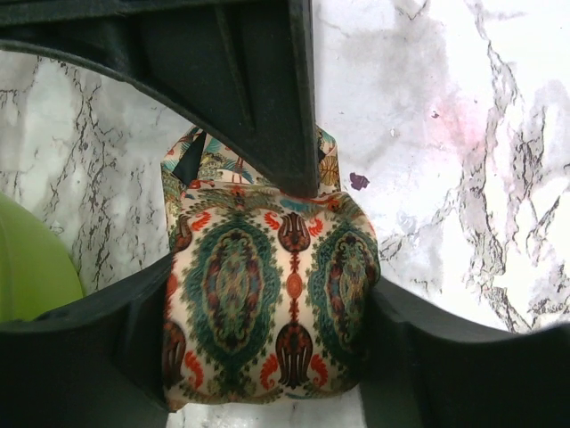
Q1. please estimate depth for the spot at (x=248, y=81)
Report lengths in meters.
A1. Roughly 0.106 m

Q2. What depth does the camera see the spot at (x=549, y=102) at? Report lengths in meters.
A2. Roughly 0.165 m

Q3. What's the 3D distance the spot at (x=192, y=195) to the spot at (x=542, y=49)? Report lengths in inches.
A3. Roughly 7.2 in

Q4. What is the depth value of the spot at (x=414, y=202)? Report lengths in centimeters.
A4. Roughly 15.8 cm

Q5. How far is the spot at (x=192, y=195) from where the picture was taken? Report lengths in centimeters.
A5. Roughly 11.6 cm

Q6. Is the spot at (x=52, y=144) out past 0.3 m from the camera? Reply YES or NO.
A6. NO

